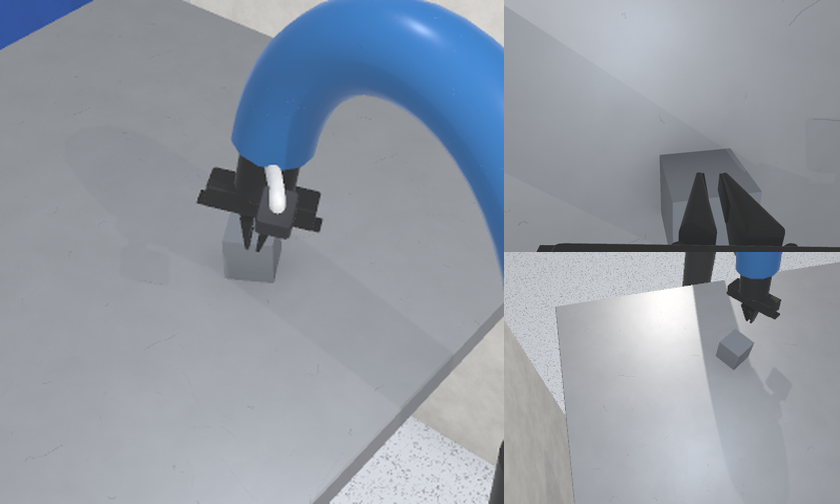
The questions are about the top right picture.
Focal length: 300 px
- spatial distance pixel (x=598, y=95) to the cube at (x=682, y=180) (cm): 8
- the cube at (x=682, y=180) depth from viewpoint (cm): 19
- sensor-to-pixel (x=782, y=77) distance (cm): 21
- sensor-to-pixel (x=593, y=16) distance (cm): 17
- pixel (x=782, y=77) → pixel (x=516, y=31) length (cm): 17
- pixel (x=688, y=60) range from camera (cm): 19
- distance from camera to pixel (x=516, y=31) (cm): 17
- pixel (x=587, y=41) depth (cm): 17
